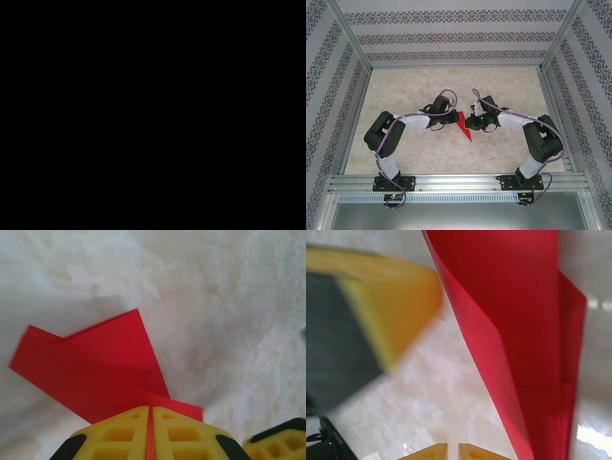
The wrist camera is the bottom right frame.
1. How long is a straight line from the fingertips to the paper plane at column 522, row 312? Use centimetres. Digits only.
7.4
